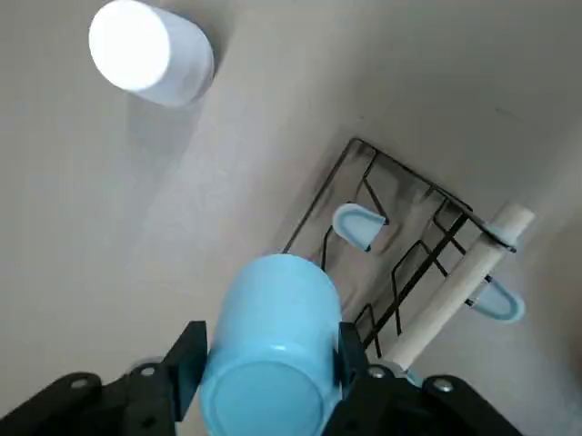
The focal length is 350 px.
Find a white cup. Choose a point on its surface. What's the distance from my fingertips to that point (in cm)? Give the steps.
Where the fingertips would meet: pixel (273, 337), depth ≈ 15.6 cm
White cup: pixel (149, 54), depth ≈ 23.6 cm
Forward = object depth - fingertip depth = 23.6 - 15.6 = 8.0 cm
Right of the fingertips ≈ -8.8 cm
Down from the fingertips ≈ -16.5 cm
Straight-line distance = √(forward² + right² + down²) = √(8.0² + (-8.8)² + (-16.5)²) = 20.3 cm
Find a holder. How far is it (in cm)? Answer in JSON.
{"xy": [415, 263], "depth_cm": 35.4}
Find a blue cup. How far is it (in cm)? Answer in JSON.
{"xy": [269, 364], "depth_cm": 12.4}
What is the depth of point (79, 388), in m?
0.097
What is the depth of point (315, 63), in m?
0.307
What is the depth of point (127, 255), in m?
0.368
